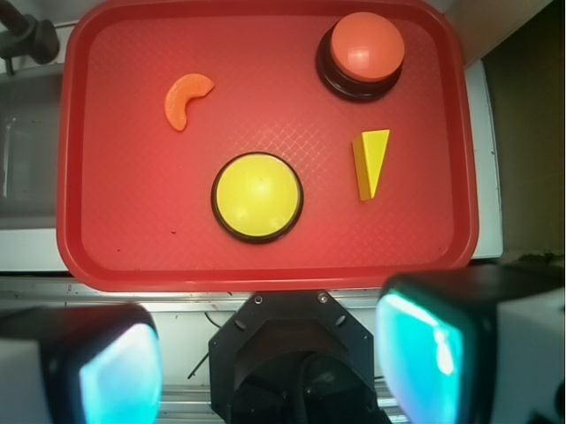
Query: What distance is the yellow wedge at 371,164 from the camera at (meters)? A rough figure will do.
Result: 0.26 m.
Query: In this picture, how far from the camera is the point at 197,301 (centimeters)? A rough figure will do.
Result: 29 cm.
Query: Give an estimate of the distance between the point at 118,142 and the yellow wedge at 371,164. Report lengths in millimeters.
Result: 246 mm.
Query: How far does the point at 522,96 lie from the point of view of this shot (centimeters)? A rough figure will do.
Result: 27 cm.
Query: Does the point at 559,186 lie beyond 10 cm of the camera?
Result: Yes.
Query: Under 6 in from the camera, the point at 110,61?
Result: No.
